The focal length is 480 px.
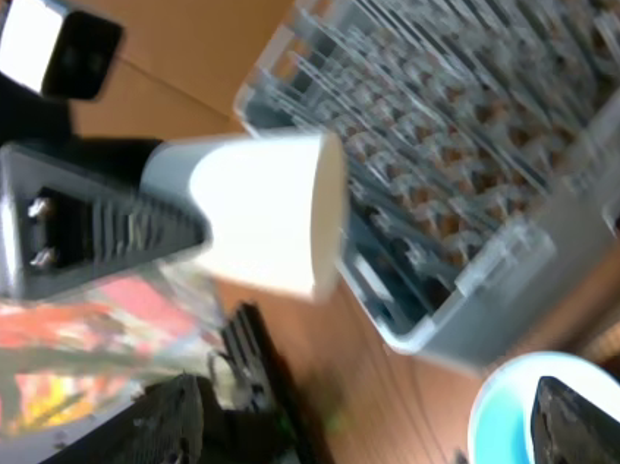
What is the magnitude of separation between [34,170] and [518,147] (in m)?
0.37

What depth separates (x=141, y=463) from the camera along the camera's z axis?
0.07m

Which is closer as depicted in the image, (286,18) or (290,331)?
(290,331)

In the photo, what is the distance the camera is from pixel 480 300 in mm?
323

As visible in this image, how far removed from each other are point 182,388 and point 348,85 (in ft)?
1.97

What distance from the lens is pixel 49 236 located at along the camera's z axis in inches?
8.27

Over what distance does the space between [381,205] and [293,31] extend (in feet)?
0.96

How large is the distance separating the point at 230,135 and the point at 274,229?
0.76m

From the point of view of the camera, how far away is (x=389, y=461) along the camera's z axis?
1.412 ft

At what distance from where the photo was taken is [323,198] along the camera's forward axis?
204mm

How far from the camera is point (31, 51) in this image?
222 millimetres

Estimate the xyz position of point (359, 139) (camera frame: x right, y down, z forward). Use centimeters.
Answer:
(6.3, -11.4, 58.5)

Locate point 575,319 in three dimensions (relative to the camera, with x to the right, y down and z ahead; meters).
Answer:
(0.202, 0.067, 0.341)

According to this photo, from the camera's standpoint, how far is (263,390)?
57.0cm

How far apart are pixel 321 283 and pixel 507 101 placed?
331mm

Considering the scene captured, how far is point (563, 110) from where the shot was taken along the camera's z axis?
39.0 cm

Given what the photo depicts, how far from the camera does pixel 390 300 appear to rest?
401mm

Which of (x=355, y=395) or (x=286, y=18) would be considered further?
(x=286, y=18)

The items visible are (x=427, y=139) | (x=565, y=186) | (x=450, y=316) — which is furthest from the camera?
(x=427, y=139)

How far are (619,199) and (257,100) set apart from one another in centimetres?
50.1

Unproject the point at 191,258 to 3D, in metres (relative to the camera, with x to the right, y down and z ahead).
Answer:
(-0.051, 0.012, 0.216)

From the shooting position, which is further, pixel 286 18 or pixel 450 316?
pixel 286 18

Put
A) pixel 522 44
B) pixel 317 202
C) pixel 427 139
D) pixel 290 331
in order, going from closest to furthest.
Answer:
pixel 317 202 < pixel 522 44 < pixel 427 139 < pixel 290 331
